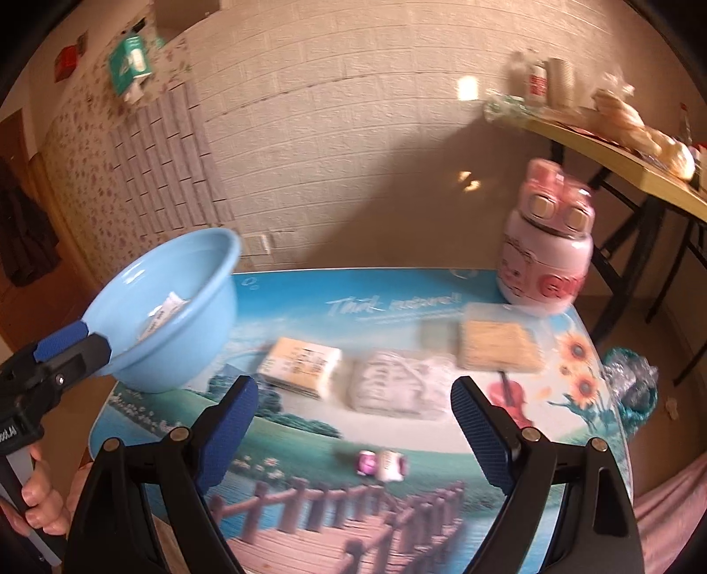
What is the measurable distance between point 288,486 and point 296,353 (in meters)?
0.118

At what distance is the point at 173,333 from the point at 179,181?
0.983 m

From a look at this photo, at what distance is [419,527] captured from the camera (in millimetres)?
131

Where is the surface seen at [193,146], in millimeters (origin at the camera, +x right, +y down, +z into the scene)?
(-575, -561, 719)

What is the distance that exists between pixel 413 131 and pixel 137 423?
849 millimetres

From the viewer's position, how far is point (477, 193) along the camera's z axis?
2.343 feet

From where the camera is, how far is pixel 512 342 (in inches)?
8.89

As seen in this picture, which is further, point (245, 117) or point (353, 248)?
point (353, 248)

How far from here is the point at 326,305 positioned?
1.049ft

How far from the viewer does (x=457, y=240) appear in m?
0.838

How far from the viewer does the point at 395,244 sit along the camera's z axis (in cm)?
89.4

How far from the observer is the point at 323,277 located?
1.195 ft

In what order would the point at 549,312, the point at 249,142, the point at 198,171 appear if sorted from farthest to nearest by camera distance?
the point at 198,171, the point at 249,142, the point at 549,312

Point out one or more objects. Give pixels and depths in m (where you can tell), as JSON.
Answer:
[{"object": "white wrapped pack", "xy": [398, 389], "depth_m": 0.201}, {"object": "yellow box", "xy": [303, 364], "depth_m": 0.227}, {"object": "pink cartoon bottle", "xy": [548, 256], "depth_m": 0.205}, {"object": "crinkled teal bag", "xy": [632, 384]}]

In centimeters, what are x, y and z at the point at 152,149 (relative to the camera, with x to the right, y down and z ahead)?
(-81.0, -61.6, 71.9)

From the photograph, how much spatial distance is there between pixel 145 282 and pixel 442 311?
41.8cm

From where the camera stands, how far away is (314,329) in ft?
0.956

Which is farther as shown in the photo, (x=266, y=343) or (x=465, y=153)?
(x=465, y=153)
